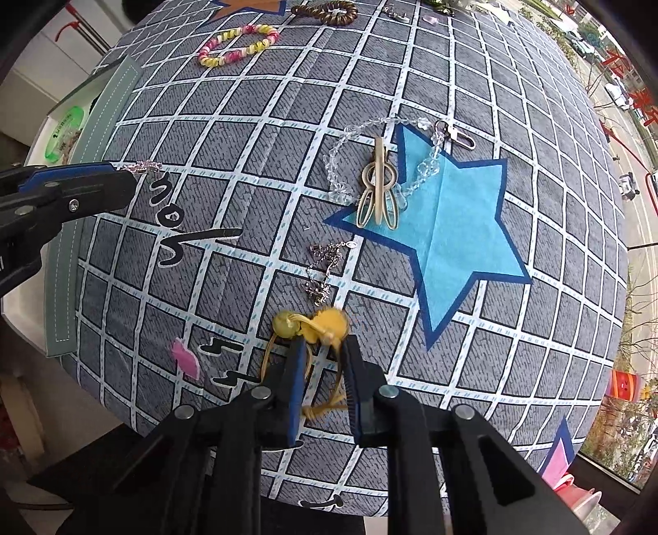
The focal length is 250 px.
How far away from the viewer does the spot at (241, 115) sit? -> 12.3 cm
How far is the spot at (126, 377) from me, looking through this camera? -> 12.1 cm
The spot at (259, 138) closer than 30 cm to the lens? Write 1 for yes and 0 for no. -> 1
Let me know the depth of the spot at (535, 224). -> 11.2 cm
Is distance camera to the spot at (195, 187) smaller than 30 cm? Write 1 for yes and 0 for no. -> 1
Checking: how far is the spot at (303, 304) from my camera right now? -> 11.8 cm
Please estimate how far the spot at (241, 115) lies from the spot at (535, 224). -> 19.1 cm
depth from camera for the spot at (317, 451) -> 11.3 cm
